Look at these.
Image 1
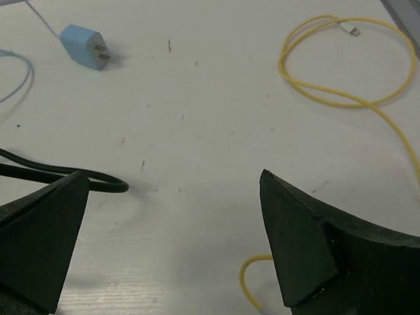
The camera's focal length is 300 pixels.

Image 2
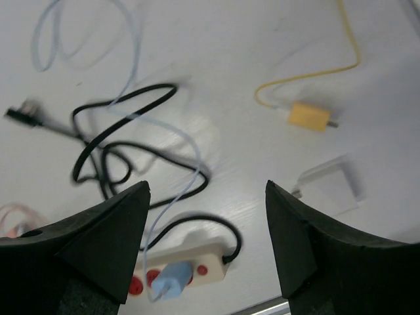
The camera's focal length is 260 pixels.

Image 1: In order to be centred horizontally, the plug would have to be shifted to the right.
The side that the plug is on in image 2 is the right.
